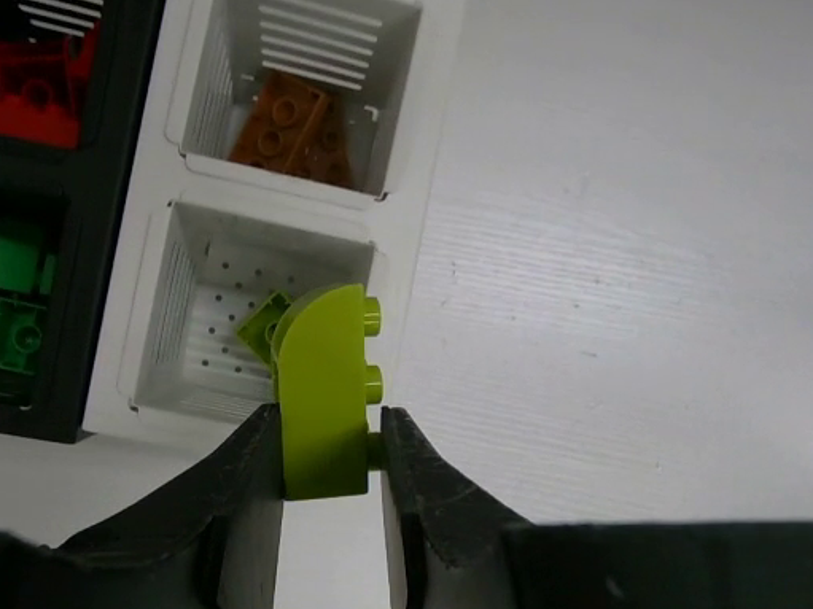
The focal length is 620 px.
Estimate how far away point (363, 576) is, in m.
0.362
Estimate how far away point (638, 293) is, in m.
0.379
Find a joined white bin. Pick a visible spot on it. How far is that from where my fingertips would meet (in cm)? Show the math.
Where the fingertips would meet: pixel (331, 417), depth: about 14.9 cm
Joined white bin: pixel (268, 26), depth: about 26.5 cm
Ahead = object depth - fingertip depth = 26.5 - 14.9 = 11.6 cm
Right of the fingertips: about -3.2 cm
Down from the fingertips: about -15.5 cm
Total distance = sqrt(ahead^2 + right^2 + down^2) = sqrt(11.6^2 + (-3.2)^2 + (-15.5)^2) = 19.6 cm
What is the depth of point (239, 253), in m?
0.325
